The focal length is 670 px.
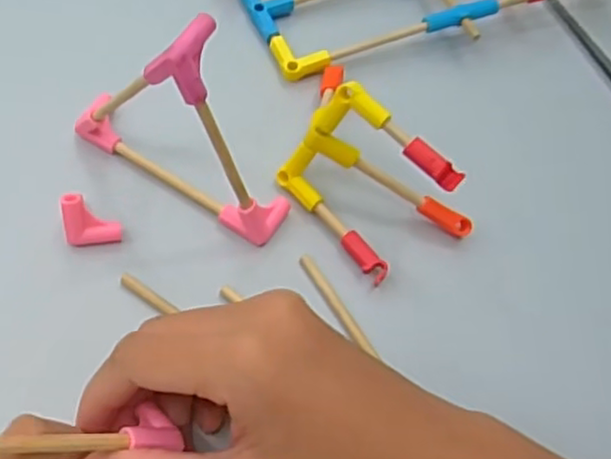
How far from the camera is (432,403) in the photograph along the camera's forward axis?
9.53 inches

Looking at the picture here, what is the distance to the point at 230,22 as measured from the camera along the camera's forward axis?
0.376 meters

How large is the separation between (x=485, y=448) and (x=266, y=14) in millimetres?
244

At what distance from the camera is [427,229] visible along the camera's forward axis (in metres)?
0.336

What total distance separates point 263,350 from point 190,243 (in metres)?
0.112

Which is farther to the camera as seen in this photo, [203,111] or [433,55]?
[433,55]

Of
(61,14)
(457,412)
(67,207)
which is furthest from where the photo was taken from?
(61,14)

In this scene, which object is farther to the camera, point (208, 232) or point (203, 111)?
point (208, 232)

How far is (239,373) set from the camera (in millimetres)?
204

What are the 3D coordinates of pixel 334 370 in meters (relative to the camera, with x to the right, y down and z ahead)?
(0.008, 0.044, 0.222)

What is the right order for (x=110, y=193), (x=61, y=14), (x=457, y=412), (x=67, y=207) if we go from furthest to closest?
(x=61, y=14)
(x=110, y=193)
(x=67, y=207)
(x=457, y=412)

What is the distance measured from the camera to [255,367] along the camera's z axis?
8.11 inches

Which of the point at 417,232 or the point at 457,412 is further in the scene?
the point at 417,232

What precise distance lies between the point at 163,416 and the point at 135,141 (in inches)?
5.47

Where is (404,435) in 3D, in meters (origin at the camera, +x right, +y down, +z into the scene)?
(0.028, 0.062, 0.221)

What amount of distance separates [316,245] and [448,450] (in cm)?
11.7

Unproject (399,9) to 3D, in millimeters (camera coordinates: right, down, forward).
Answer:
(53, -130, 402)

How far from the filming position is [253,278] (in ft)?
1.017

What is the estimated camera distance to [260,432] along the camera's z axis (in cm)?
21.0

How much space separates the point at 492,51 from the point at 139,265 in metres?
0.239

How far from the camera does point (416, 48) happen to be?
391 mm

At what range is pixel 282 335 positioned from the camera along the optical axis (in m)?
0.216

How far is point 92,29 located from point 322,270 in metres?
0.212
